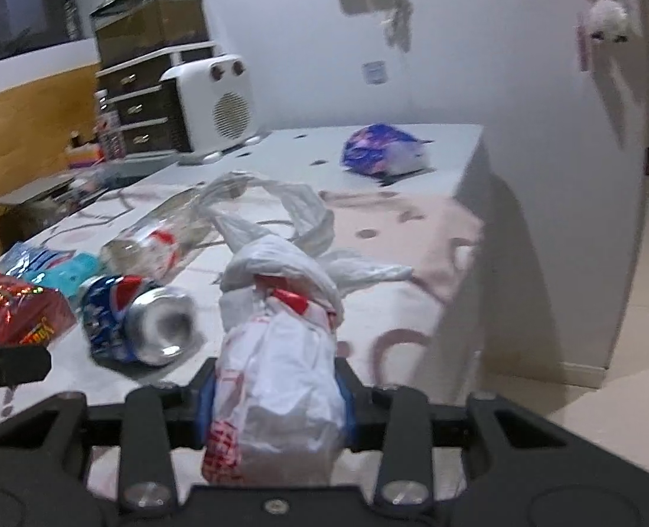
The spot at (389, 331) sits 33.6cm from the camera.
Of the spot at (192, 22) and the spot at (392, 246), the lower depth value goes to the spot at (392, 246).
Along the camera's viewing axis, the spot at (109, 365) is 33.4cm out.
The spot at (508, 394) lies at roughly 117.2cm from the camera.
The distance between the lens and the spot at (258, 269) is 15.4cm.
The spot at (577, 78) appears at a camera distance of 79.4cm.
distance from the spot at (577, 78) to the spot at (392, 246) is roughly 71.6cm
